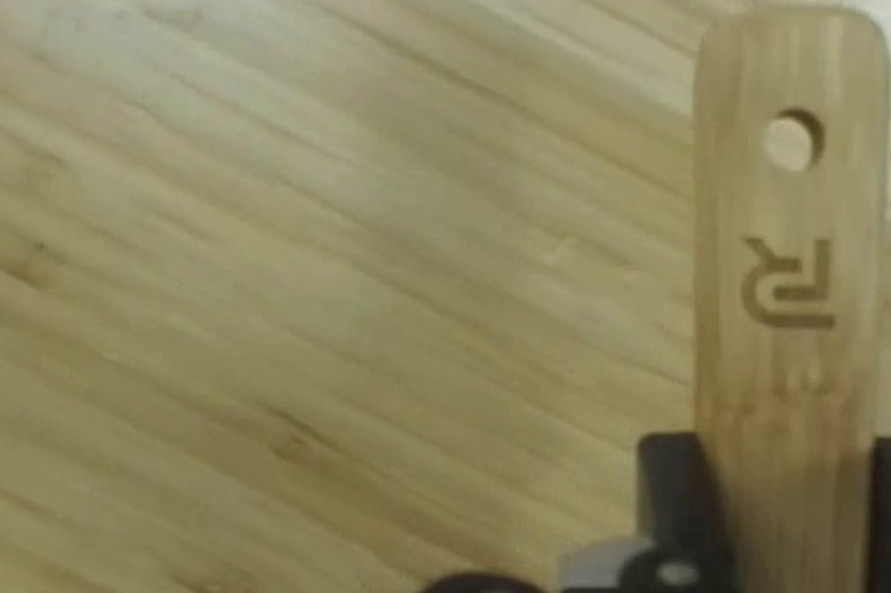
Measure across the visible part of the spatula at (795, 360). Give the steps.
Physical size ≈ 2.3 cm
Edges: (694, 358), (876, 363)
Apparent size = √((876 - 694)² + (363 - 358)²) = 182 px
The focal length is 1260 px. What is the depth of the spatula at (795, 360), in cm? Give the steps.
Distance from the camera = focal length × physical size / apparent size = 1260 × 2.3 / 182 = 15.9 cm
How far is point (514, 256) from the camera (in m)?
0.233
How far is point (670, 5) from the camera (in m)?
0.228
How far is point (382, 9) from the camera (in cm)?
22.9
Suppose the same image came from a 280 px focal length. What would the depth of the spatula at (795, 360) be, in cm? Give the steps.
Distance from the camera = focal length × physical size / apparent size = 280 × 2.3 / 182 = 3.5 cm
